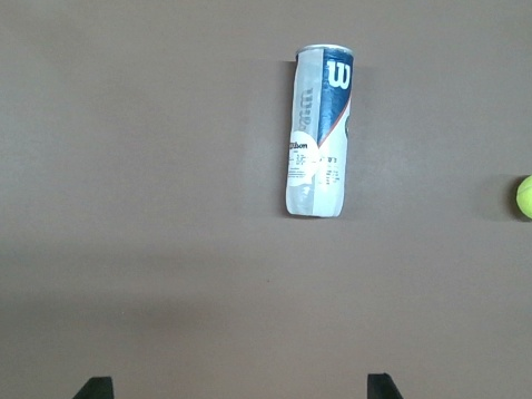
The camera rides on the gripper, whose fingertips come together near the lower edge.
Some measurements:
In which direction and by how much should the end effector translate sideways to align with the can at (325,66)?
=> right by 83 millimetres
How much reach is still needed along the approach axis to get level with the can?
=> approximately 387 millimetres
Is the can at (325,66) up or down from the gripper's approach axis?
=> up
